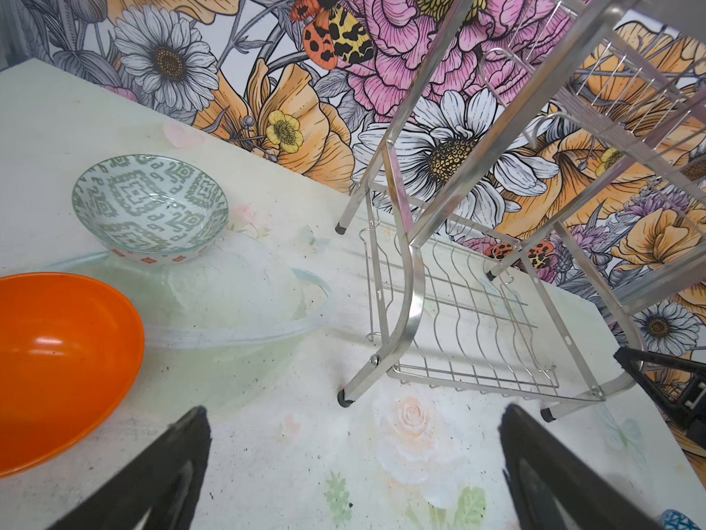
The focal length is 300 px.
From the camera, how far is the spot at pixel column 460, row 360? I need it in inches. 16.1 inches.
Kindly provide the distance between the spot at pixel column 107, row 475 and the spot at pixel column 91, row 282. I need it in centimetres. 12.3 centimetres.
